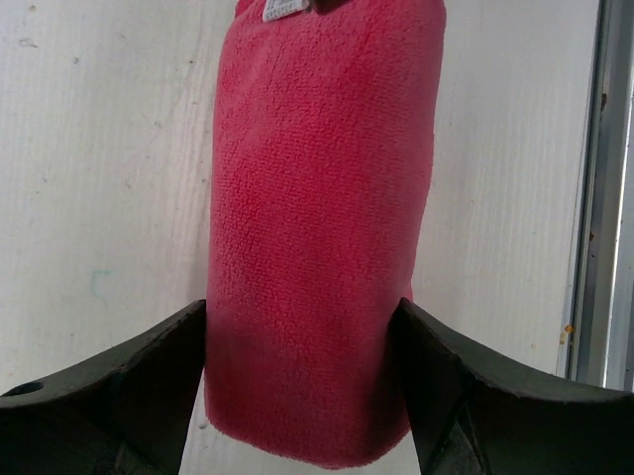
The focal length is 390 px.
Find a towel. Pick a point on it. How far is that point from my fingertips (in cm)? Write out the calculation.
Where the fingertips would meet: pixel (302, 304), depth ~ 14.8 cm
Towel: pixel (327, 96), depth ~ 11.2 cm
Ahead = object depth - fingertip depth = 11.2 - 14.8 = -3.6 cm
Right of the fingertips ~ 0.9 cm
Down from the fingertips ~ -6.6 cm
Straight-line distance = sqrt(ahead**2 + right**2 + down**2) = sqrt((-3.6)**2 + 0.9**2 + (-6.6)**2) = 7.6 cm
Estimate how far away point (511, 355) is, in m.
0.194
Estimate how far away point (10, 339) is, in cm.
16.4
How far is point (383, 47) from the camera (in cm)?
11.1
